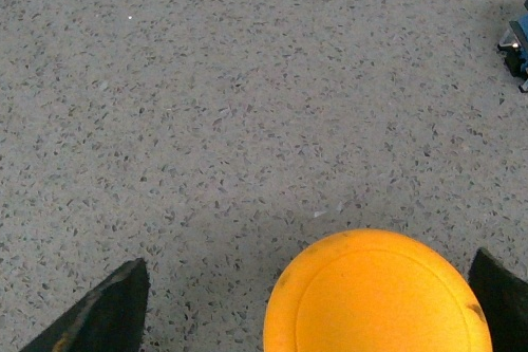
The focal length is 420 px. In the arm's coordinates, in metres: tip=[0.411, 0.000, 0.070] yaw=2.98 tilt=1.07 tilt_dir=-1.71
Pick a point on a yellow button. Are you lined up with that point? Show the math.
Yellow button: pixel (380, 327)
Spot straight below the gripper: (299, 268)
Gap right in the image ~ 0.012 m
Gap up in the image ~ -0.019 m
Image right, in the arm's axes = (cos(yaw), sin(yaw)) = (cos(2.98), sin(2.98)) = (-0.987, 0.161)
Image up, in the arm's axes = (-sin(yaw), cos(yaw)) = (-0.161, -0.987)
Move = gap right * image right + gap up * image up = 0.012 * (-0.987, 0.161) + (-0.019) * (-0.161, -0.987) = (-0.009, 0.021) m
New position = tip + move = (0.411, 0.000) + (-0.009, 0.021) = (0.402, 0.021) m
Distance to move = sqrt((-0.009)**2 + 0.021**2) = 0.023 m
Lined up (within 0.02 m)? 0.023 >= 0.02, so no
